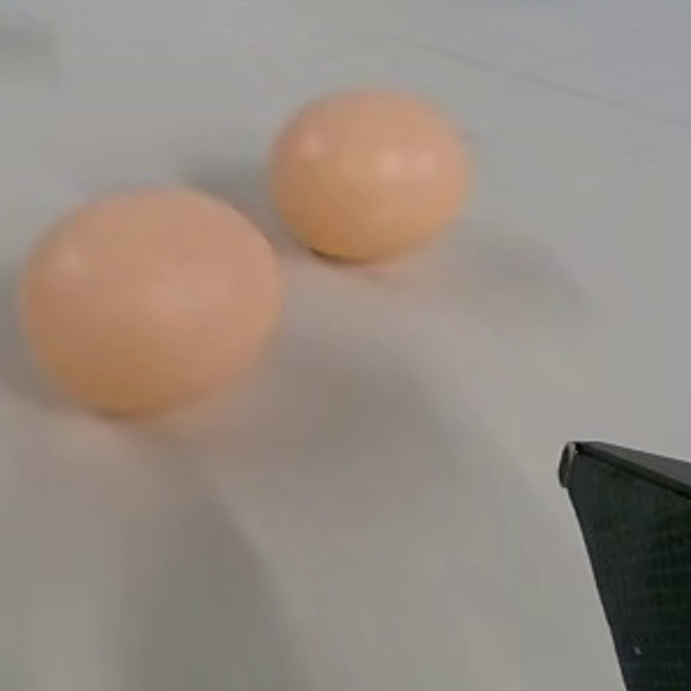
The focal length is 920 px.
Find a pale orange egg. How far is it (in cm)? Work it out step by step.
Location: (149, 299)
Opposite edges: (28, 339), (274, 257)
Apparent size = sqrt((274 - 28)**2 + (339 - 257)**2) = 259 px
Physical size ~ 5.0 cm
Distance = focal length * physical size / apparent size = 920 * 5.0 / 259 = 17.8 cm
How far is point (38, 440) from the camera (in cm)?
18.5
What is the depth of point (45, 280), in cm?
16.7
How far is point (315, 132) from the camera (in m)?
0.21
